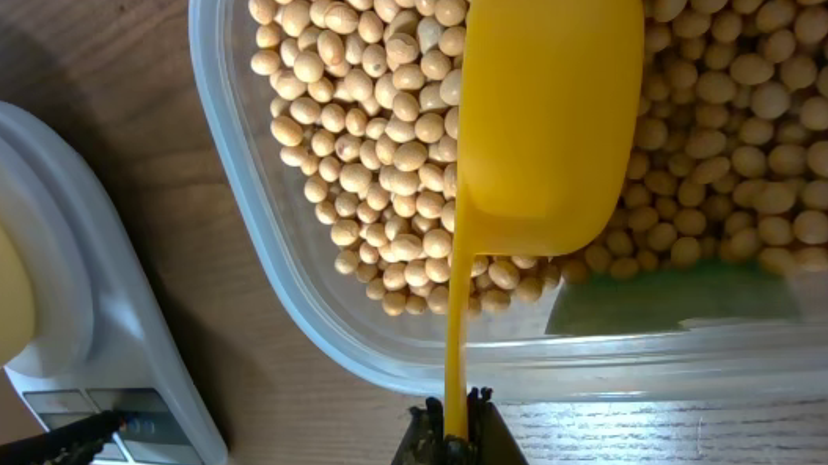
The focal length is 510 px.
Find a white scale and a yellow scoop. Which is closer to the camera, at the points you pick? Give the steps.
White scale: pixel (96, 365), depth ≈ 27.1 cm
Yellow scoop: pixel (555, 35), depth ≈ 7.5 cm
Depths: 7.5 < 27.1
Closer: yellow scoop
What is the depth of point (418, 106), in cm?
11.3
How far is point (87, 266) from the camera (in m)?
0.239
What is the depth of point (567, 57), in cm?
7.6
